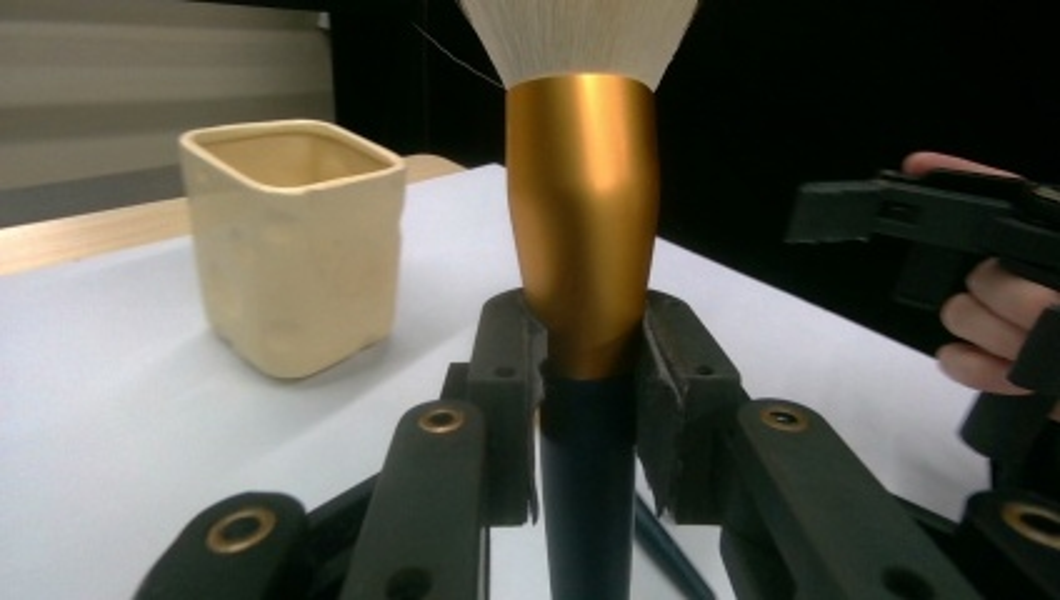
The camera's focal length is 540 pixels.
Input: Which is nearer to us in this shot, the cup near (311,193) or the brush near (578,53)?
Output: the brush
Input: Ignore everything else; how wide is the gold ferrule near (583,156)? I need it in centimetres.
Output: 2.1 cm
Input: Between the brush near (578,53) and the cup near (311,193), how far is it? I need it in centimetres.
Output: 18.1 cm
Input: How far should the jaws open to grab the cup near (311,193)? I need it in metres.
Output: 0.094 m
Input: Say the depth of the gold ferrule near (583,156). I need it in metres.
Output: 0.074 m
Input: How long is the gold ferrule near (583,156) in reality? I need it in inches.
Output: 1.7 in
